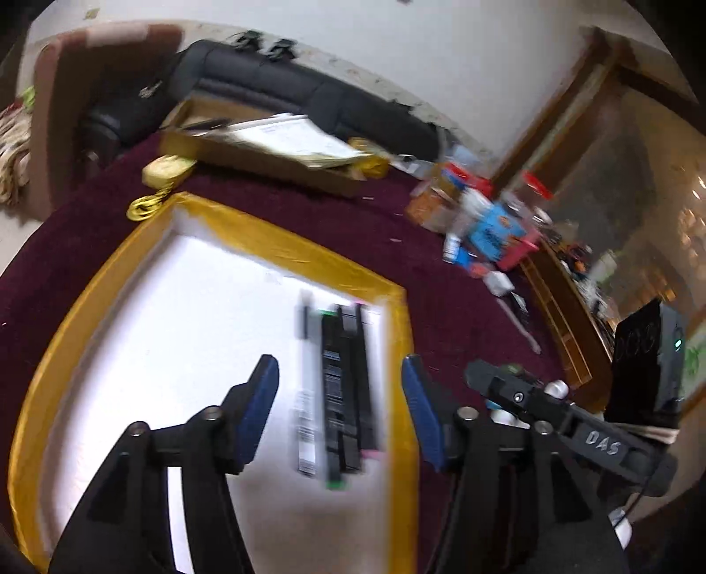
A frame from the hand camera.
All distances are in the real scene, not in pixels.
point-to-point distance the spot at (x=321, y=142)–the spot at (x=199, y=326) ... 35.8 cm.
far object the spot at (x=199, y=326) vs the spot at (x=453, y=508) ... The spot at (x=199, y=326).
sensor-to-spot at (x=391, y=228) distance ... 42.5 cm.
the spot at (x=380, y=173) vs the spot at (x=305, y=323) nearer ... The spot at (x=305, y=323).
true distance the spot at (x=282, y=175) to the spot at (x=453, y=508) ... 38.0 cm.
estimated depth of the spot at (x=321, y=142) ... 40.3 cm.
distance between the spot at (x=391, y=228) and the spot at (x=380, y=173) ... 19.8 cm.
